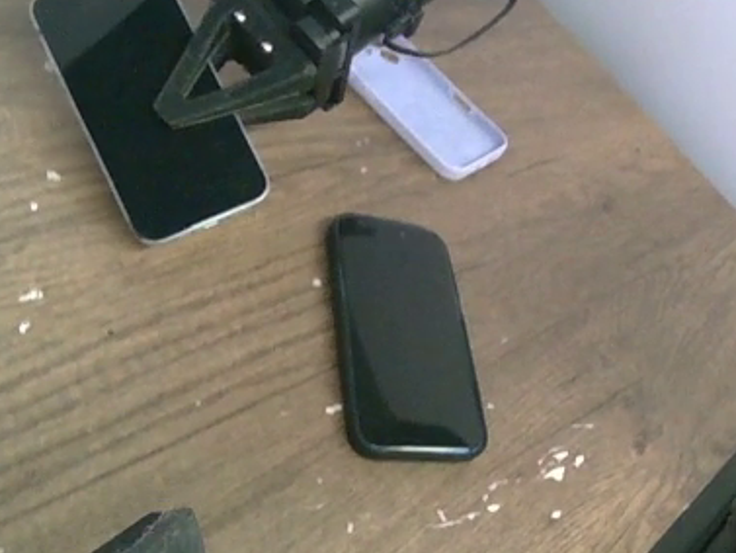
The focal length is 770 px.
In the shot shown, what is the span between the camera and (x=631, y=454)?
0.444m

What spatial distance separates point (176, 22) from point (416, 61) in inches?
8.70

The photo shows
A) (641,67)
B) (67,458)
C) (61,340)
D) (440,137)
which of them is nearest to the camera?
(67,458)

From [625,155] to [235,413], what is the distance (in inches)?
17.25

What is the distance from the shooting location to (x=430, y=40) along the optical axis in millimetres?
635

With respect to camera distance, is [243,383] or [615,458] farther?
[615,458]

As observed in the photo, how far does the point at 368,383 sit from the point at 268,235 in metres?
0.107

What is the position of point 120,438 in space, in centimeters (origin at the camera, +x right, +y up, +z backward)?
(-10.5, -6.9, -34.0)

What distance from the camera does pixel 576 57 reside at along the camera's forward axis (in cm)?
72.4

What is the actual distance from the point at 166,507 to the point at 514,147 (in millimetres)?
381

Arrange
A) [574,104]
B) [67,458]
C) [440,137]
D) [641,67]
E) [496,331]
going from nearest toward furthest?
[67,458] < [496,331] < [440,137] < [574,104] < [641,67]

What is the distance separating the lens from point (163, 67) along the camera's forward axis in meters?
0.424

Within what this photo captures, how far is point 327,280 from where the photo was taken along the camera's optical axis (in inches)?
17.19

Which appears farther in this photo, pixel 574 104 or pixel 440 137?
pixel 574 104

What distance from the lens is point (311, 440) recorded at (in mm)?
373

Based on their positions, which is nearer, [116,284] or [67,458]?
[67,458]

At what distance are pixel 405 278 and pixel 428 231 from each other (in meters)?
0.045

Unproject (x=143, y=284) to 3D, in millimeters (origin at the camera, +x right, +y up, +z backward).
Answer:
(-109, -4, -391)

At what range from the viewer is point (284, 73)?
39.1cm

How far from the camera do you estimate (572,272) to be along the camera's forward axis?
0.524 metres

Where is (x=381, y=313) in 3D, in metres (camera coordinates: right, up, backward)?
(0.008, -0.020, -0.422)

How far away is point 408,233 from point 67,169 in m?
0.190

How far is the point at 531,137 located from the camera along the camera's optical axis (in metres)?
0.606
